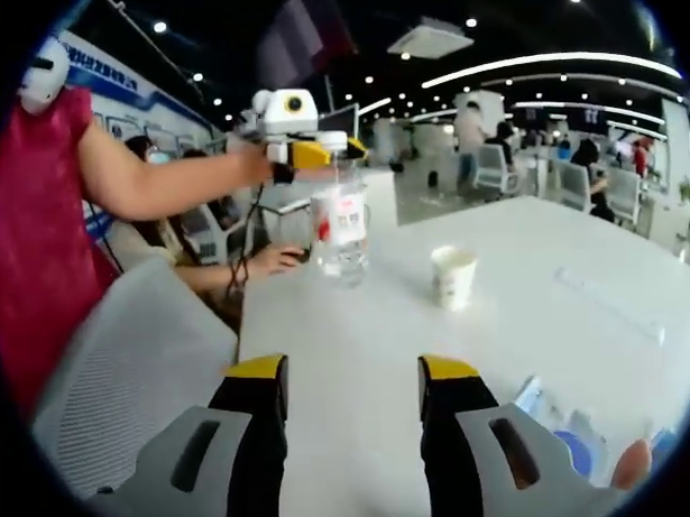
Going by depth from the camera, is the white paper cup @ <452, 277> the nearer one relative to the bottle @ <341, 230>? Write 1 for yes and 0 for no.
0

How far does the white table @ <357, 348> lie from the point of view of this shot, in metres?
0.308 metres.

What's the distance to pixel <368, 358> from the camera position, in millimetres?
287 millimetres.

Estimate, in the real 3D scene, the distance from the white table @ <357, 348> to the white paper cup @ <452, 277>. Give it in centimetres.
16.5 centimetres.

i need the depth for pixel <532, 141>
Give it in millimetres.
2263 millimetres.

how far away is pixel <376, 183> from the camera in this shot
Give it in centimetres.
194.9 centimetres.

